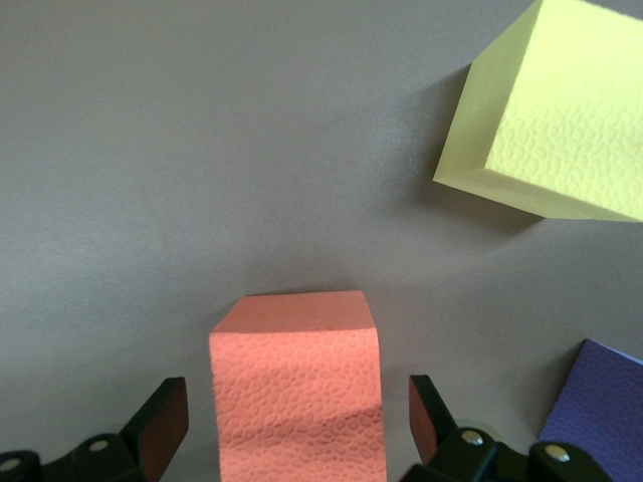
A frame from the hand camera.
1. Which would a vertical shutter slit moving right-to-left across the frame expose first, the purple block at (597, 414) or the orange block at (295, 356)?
the purple block
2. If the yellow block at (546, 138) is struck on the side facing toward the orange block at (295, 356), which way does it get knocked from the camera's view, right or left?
right
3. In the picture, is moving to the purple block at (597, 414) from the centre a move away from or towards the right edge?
towards
